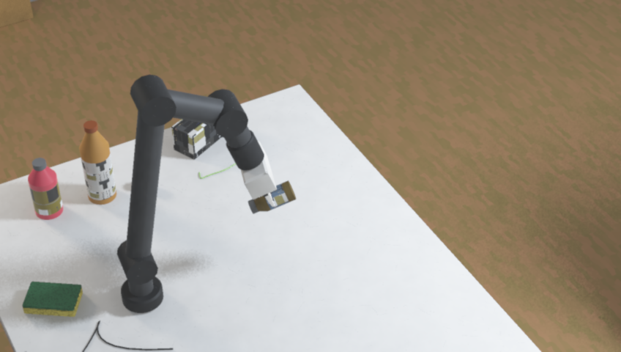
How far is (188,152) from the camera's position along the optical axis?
2676 millimetres

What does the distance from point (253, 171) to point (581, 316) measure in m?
1.613

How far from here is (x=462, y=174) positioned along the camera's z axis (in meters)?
3.928

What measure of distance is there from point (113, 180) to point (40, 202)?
6.81 inches

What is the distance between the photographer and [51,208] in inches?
98.63

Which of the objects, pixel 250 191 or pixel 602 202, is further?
pixel 602 202

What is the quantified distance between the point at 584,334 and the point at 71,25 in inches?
97.87

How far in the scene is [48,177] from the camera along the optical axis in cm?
246.1

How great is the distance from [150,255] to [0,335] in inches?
52.24

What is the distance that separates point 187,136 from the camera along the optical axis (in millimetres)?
2641

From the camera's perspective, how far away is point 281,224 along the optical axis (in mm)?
2511

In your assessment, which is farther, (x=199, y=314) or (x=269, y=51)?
(x=269, y=51)

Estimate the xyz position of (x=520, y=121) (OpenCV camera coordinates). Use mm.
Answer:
(787, -205, 4151)

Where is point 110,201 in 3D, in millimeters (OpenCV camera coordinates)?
(-463, 59, 2567)

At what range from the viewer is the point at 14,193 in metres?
2.591

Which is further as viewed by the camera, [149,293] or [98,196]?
[98,196]

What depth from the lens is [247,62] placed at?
4433 millimetres

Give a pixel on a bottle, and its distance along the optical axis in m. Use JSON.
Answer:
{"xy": [45, 191], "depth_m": 2.466}
